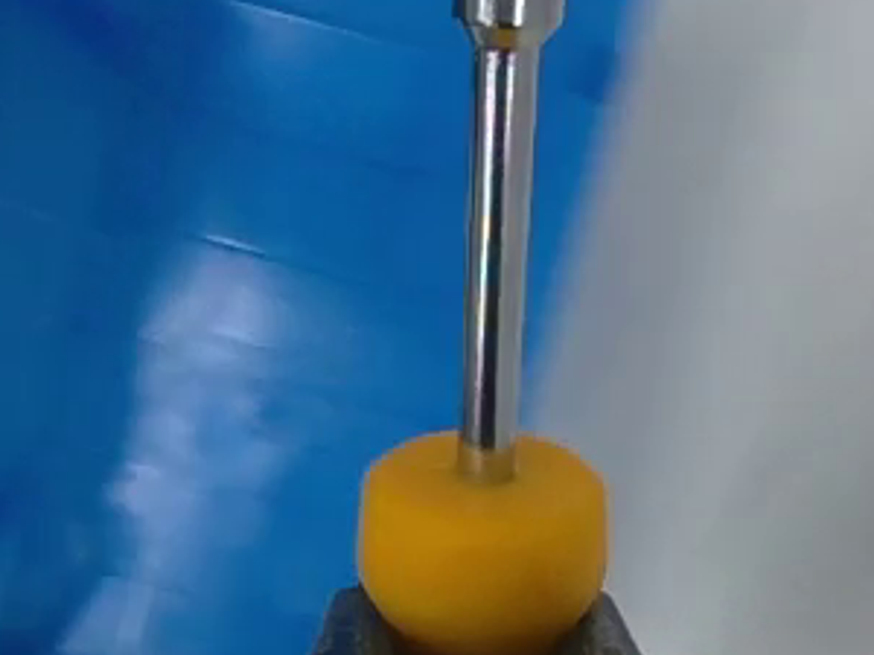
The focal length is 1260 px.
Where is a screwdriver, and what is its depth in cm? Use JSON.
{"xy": [479, 531], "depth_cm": 12.0}
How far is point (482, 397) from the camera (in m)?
0.122
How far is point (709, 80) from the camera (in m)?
0.360
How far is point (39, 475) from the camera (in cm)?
36.8
